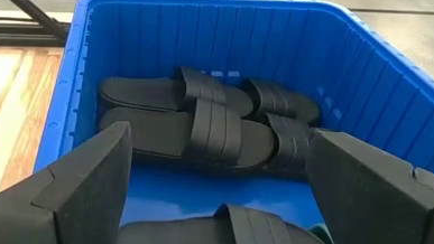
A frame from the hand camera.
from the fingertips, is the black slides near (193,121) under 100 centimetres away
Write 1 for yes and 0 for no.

1

